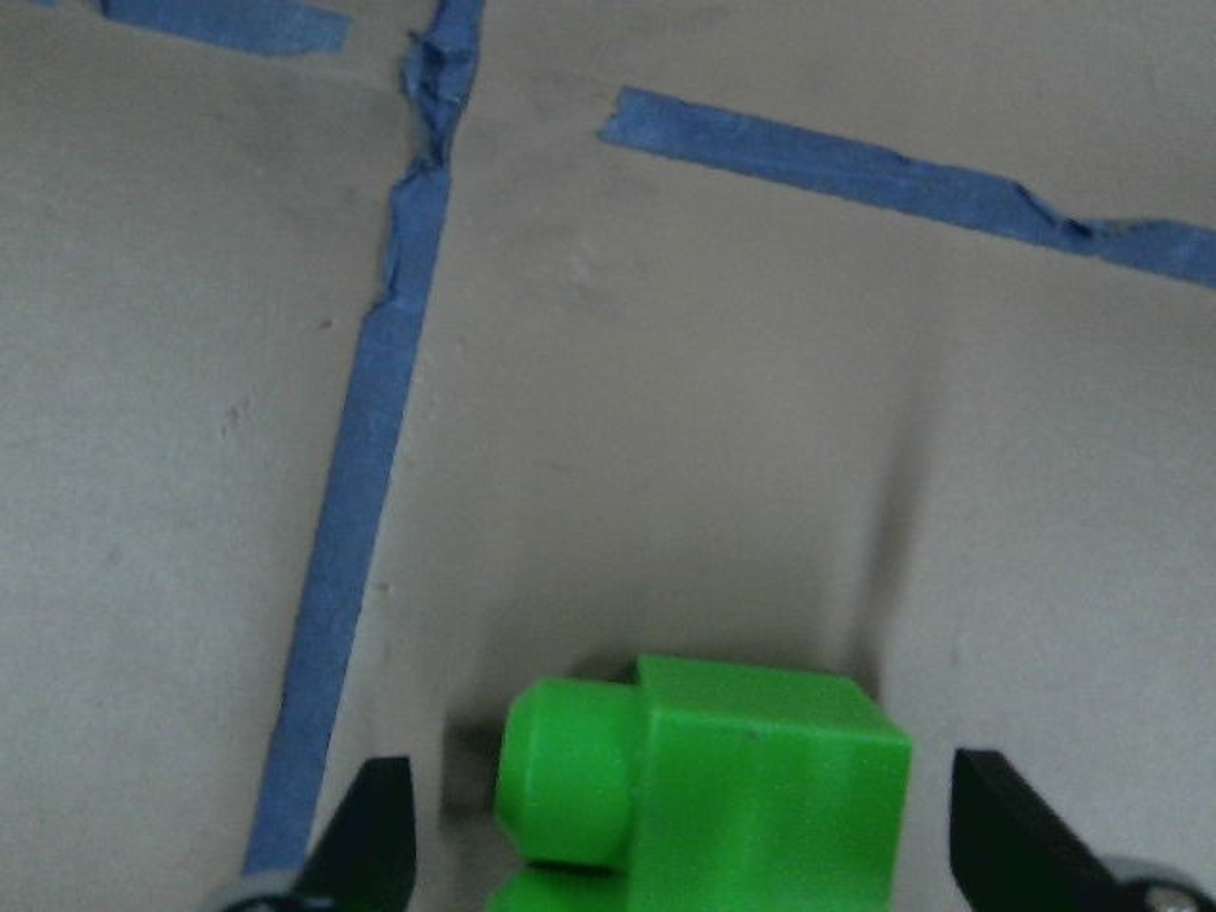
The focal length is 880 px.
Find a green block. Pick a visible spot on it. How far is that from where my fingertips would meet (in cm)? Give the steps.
Where the fingertips would meet: at (676, 774), depth ≈ 16.0 cm
Green block: at (707, 787), depth ≈ 12.3 cm
Forward = object depth - fingertip depth = 12.3 - 16.0 = -3.7 cm
Right of the fingertips ≈ 0.2 cm
Down from the fingertips ≈ -1.1 cm
Distance = √(forward² + right² + down²) = √((-3.7)² + 0.2² + (-1.1)²) = 3.9 cm
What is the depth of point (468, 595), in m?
0.15
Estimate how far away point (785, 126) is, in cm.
15.2
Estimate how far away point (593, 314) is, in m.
0.15
